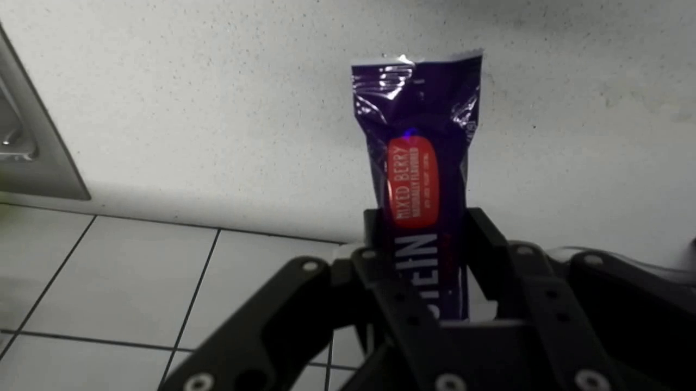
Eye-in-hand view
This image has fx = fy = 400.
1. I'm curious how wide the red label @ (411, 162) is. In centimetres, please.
The red label @ (411, 162): about 1.9 centimetres.
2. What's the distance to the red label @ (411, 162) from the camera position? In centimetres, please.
14.7 centimetres, roughly.
